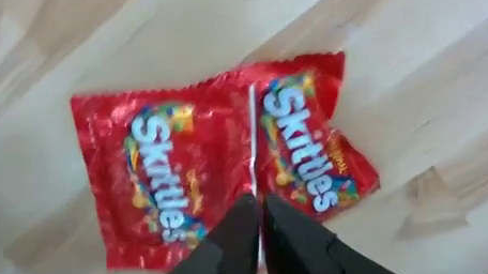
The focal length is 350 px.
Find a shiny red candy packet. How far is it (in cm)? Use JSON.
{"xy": [165, 138], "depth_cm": 13.7}
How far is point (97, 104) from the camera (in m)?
0.139
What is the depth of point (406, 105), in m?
0.149
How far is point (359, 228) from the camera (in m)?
0.169
